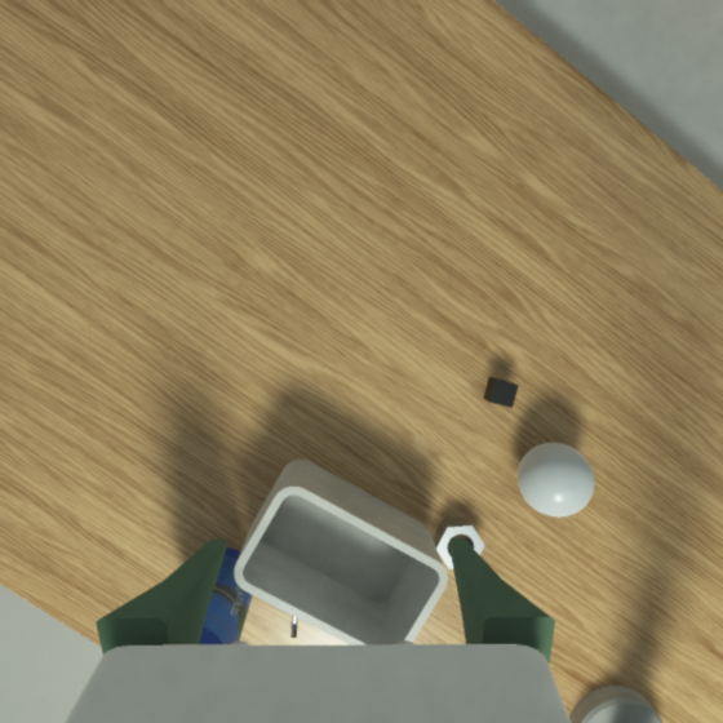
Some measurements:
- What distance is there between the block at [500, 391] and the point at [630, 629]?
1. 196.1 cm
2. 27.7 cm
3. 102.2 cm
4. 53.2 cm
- 2
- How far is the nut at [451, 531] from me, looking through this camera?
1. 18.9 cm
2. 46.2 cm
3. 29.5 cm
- 2
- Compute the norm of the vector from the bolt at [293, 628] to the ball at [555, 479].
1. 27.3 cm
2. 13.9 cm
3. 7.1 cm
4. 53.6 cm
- 1
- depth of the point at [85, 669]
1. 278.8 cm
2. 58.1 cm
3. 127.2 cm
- 3
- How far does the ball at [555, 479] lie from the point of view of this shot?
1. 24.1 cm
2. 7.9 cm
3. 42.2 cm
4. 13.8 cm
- 3
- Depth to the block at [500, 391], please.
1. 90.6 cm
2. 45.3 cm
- 2
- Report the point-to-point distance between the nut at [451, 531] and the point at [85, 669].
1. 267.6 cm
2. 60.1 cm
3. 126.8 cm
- 3
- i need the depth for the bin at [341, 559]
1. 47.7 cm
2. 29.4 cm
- 1
